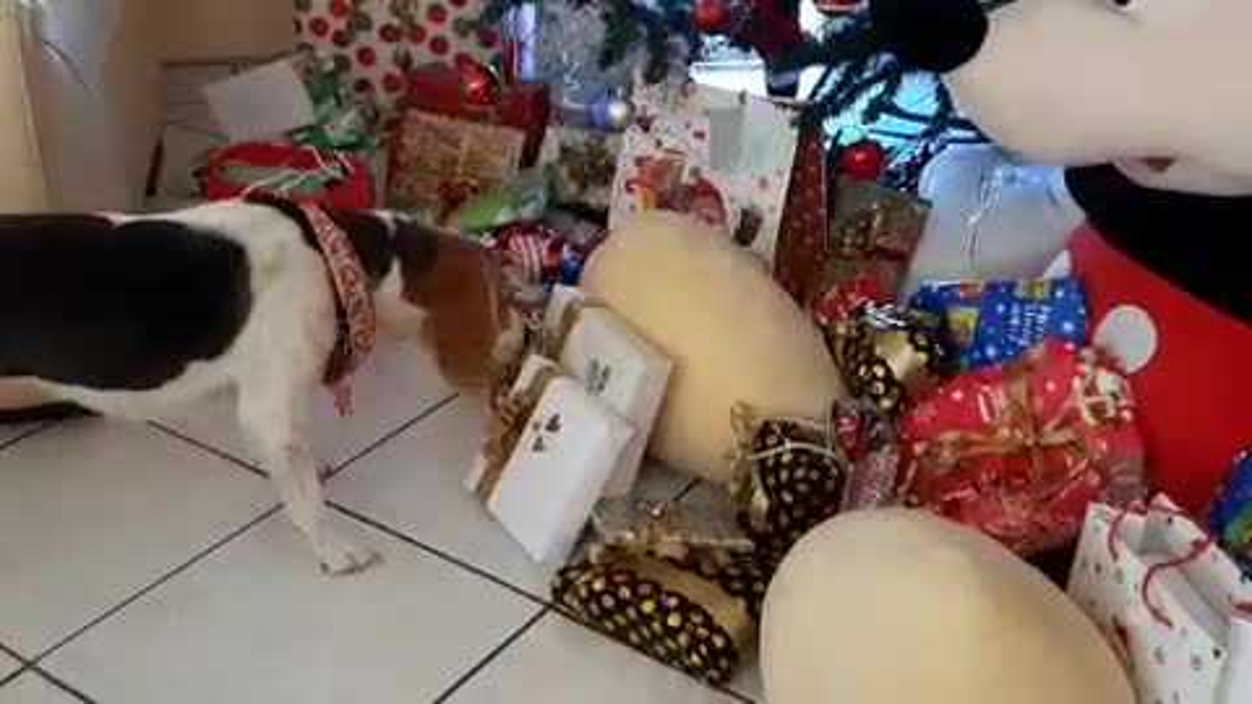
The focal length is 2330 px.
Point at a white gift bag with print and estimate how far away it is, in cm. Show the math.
Position in the image: (549, 460)
Endpoints: (533, 556), (556, 366)
Size in the image = √((556 − 533)² + (556 − 366)²) = 191 px
Physical size ≈ 19.4 cm
Distance = focal length × physical size / size in the image = 2330 × 19.4 / 191 = 236.7 cm
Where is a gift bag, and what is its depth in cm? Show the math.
Position in the image: (1026, 447)
Endpoints: (906, 473), (1135, 426)
Size in the image = √((1135 − 906)² + (473 − 426)²) = 234 px
Physical size ≈ 22.5 cm
Distance = focal length × physical size / size in the image = 2330 × 22.5 / 234 = 224.0 cm
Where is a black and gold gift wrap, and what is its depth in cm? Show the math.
Position in the image: (671, 606)
Endpoints: (554, 582), (757, 621)
Size in the image = √((757 − 554)² + (621 − 582)²) = 207 px
Physical size ≈ 19.8 cm
Distance = focal length × physical size / size in the image = 2330 × 19.8 / 207 = 222.9 cm
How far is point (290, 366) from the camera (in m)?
2.31
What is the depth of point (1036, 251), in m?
2.60
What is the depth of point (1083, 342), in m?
2.27
